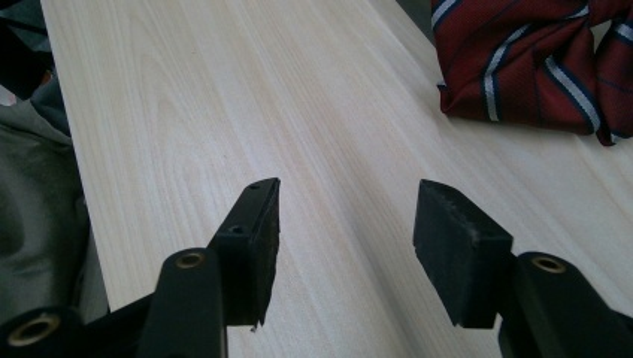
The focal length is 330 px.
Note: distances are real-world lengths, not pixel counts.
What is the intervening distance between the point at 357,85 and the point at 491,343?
0.467 feet

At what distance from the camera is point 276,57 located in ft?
0.665

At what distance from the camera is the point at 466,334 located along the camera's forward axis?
0.142 metres

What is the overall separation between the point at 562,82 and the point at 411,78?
0.226 feet

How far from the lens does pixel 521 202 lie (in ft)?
0.500

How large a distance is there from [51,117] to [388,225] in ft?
1.057

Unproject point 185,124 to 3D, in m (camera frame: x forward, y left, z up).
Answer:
(0.203, 0.081, 0.034)

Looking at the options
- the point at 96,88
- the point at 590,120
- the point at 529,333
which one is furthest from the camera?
the point at 96,88

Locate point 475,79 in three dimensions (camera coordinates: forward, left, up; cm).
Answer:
(15.0, -7.4, 4.6)

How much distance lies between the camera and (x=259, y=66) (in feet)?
0.668

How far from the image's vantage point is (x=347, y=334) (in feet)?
0.496

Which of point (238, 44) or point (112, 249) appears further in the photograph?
point (238, 44)

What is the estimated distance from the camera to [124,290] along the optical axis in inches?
7.10

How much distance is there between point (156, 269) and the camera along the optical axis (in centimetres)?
18.0

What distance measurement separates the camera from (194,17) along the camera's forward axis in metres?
0.226

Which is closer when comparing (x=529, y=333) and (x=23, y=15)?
(x=529, y=333)

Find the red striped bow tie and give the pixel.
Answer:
[538,63]

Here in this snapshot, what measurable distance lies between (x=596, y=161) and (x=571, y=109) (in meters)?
0.030
